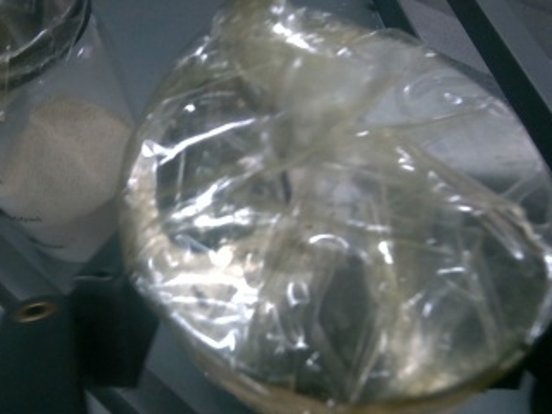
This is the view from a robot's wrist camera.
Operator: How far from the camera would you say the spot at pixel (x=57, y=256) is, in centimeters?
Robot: 13.5 cm
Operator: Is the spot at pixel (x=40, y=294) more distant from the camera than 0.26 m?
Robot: no
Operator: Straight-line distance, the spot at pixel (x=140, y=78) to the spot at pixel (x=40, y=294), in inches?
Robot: 5.3 in
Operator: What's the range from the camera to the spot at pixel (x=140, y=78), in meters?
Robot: 0.213 m
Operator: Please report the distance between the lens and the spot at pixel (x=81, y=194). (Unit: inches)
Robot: 4.3 in
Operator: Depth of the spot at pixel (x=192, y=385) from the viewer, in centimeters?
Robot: 11.2 cm
